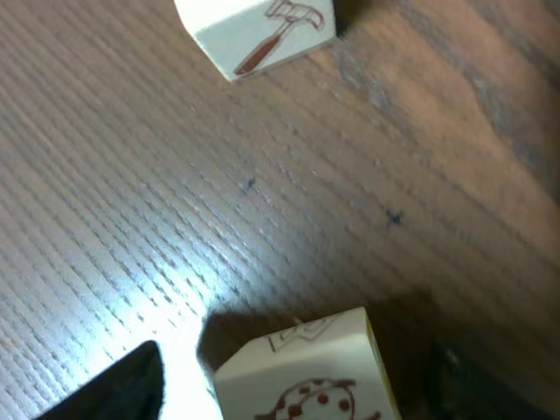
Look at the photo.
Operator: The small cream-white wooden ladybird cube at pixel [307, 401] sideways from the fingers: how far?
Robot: 0.4 cm right.
